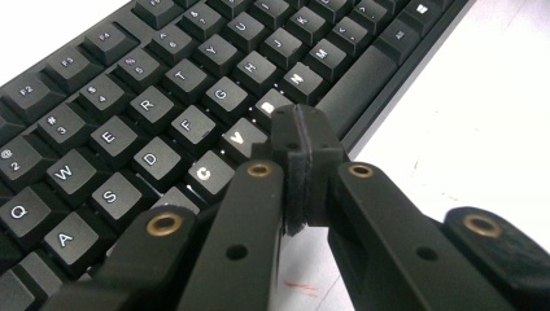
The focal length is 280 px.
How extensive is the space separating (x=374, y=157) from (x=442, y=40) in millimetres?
89

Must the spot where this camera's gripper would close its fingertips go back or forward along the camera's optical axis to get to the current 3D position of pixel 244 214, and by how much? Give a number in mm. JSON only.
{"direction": "back", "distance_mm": 47}

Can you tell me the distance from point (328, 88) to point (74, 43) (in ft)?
0.38

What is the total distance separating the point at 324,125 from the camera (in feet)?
0.30

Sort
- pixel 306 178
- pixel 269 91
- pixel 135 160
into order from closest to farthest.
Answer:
pixel 306 178 → pixel 135 160 → pixel 269 91

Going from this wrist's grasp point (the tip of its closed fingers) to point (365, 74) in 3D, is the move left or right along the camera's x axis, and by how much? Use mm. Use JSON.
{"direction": "right", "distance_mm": 36}

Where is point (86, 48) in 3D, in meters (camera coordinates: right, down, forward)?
(-0.085, -0.048, 0.125)

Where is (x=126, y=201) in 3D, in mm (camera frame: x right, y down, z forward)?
(-53, 16, 99)

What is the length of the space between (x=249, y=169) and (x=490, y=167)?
0.409ft

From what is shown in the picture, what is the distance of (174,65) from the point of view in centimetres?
12.5

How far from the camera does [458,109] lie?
146 millimetres

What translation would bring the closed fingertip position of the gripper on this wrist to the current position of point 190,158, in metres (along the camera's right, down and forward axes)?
(-0.038, 0.006, 0.001)

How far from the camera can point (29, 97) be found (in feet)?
0.36

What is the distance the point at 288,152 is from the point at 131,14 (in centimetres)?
11.0

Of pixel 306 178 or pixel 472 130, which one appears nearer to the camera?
pixel 306 178

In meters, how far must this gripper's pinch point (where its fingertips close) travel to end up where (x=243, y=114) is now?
0.03

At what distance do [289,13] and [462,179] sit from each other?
4.53 inches

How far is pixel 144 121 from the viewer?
11.2cm

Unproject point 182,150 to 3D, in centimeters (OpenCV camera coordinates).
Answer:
(-3.6, -0.2, 11.0)

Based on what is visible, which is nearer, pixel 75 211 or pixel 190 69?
pixel 75 211

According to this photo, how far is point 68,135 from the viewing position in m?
0.11

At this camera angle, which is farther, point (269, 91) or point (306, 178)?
point (269, 91)

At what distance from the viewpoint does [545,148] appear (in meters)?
0.14

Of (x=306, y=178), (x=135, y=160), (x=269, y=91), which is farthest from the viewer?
(x=269, y=91)

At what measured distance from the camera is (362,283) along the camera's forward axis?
66mm

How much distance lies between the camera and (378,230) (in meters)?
0.06
